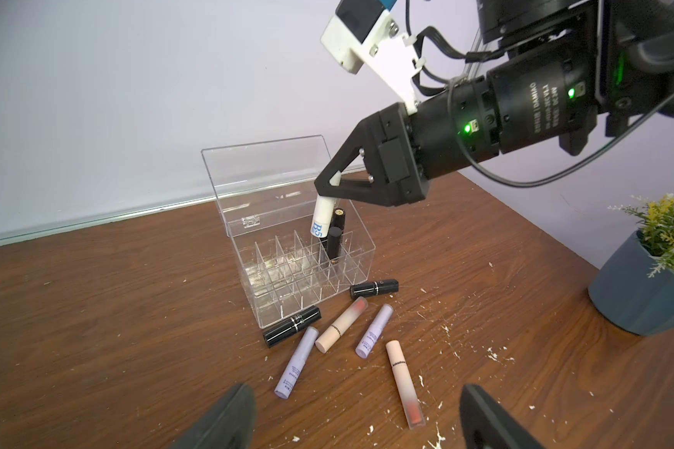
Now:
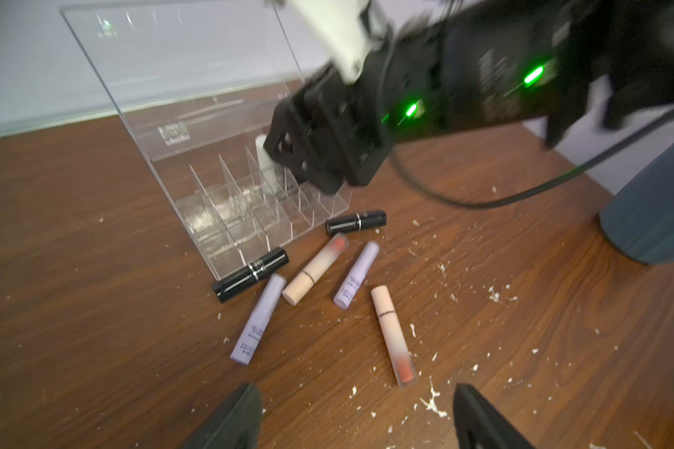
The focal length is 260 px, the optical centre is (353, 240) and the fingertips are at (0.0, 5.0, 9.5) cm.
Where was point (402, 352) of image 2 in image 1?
[412, 397]
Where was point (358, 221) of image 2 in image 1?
[376, 287]
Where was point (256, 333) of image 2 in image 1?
[295, 373]
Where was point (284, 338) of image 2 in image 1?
[315, 380]
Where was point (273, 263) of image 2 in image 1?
[310, 318]
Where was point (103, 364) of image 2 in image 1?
[180, 390]
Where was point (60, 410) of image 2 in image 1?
[148, 423]
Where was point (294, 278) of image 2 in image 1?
[324, 330]
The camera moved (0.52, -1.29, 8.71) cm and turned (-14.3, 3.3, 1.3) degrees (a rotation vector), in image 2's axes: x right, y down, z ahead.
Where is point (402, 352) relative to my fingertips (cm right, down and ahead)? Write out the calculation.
Match in image 1: (412, 397)
Lens distortion: small, but non-square pixels can throw off triangulation
Depth by eye ≈ 25.1 cm
Right of the camera ≈ 4.7 cm
Down from the camera ≈ 10.0 cm
Offset = (right, down, depth) - fingertips = (4.7, 10.0, 25.1) - (0.0, 5.0, 9.5) = (4.7, 5.0, 15.6) cm
If I closed now, would that point be between the fingertips? no
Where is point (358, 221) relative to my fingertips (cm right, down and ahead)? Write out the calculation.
Match in image 1: (376, 287)
Lens distortion: small
Without the rotation = (376, 287) rotated by (14.3, -3.3, -1.3) degrees = (361, 221)
Parallax in x = 361 - 358 = 3 px, too small to triangulate
Depth by eye ≈ 31.7 cm
Right of the camera = (x - centre x) · depth / focal length = (358 - 353) · 31.7 / 260 = 0.6 cm
Down from the camera = (y - centre y) · depth / focal length = (221 - 240) · 31.7 / 260 = -2.3 cm
Offset = (right, down, depth) - fingertips = (0.6, -2.3, 31.7) - (0.0, 5.0, 9.5) = (0.6, -7.3, 22.2) cm
If I closed now, would that point be between the fingertips? no
